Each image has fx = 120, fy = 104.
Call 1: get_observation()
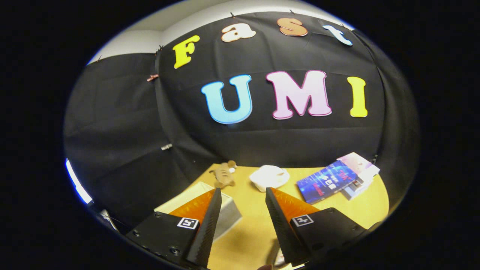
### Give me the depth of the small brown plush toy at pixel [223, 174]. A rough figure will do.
0.69m

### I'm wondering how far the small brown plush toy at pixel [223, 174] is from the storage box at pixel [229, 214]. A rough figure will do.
0.35m

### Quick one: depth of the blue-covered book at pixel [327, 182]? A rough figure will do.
0.43m

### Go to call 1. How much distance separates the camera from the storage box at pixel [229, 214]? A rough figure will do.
0.36m

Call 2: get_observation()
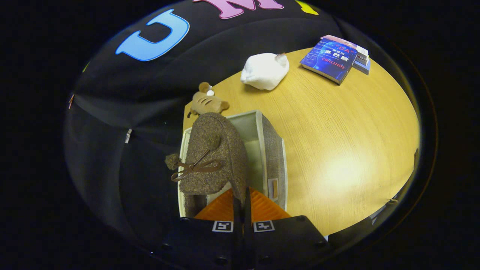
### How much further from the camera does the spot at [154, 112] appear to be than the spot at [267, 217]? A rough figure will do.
0.56m

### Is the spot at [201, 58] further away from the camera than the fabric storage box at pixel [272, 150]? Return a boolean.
true

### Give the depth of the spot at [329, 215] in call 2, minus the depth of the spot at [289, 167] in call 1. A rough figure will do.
-0.59m

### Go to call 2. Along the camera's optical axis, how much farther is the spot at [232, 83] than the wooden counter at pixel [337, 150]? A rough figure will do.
0.26m

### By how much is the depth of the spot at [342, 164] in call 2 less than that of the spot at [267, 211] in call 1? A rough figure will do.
0.21m

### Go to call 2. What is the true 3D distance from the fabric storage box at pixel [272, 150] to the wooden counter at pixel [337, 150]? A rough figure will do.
0.20m

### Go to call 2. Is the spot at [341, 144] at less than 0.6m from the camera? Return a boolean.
true

